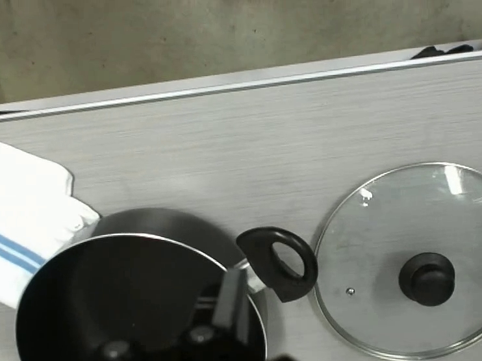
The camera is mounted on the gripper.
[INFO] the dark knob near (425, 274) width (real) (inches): 2
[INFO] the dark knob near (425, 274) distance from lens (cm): 51
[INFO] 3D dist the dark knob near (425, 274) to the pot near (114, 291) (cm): 36
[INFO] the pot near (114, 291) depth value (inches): 22
